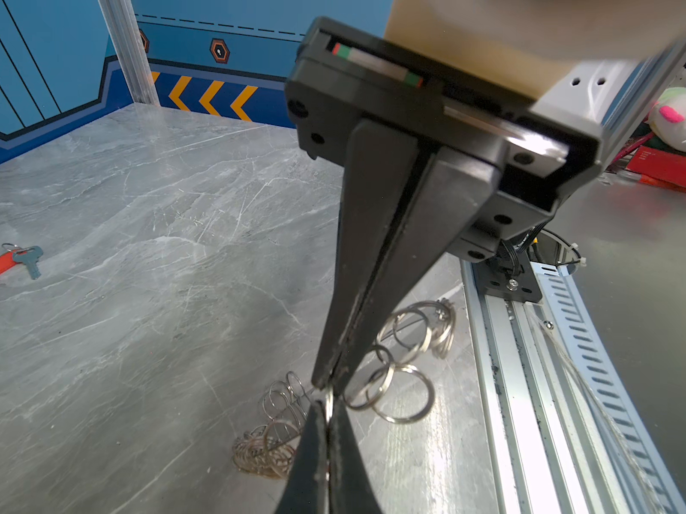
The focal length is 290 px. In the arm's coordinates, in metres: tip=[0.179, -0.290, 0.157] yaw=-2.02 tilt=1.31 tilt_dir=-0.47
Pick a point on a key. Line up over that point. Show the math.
Key: at (28, 255)
Going straight down, the gripper lands at: (312, 511)
Offset right in the picture ≈ -0.324 m
Offset up in the picture ≈ 0.207 m
Picture right, in the arm's axes = (cos(yaw), sin(yaw)) = (cos(-2.02), sin(-2.02)) = (-0.434, -0.901)
Picture up, in the arm's axes = (-sin(yaw), cos(yaw)) = (0.901, -0.434)
Move = offset right * picture right + offset up * picture up = -0.324 * (-0.434, -0.901) + 0.207 * (0.901, -0.434) = (0.327, 0.202) m
Target = tip + move = (0.179, -0.290) + (0.327, 0.202) = (0.506, -0.088) m
Length of the move = sqrt(0.327^2 + 0.202^2) = 0.384 m
Already lined up (within 0.02 m)? 0.384 >= 0.02, so no
